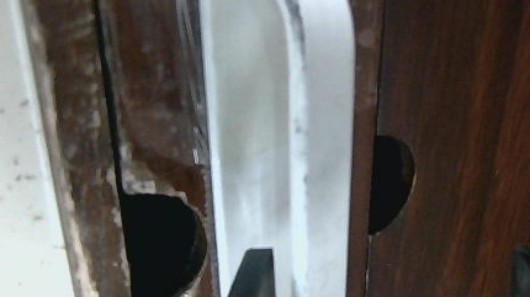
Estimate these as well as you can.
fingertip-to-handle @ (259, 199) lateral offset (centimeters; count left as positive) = 3.6
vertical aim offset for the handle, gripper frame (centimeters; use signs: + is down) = -1.9
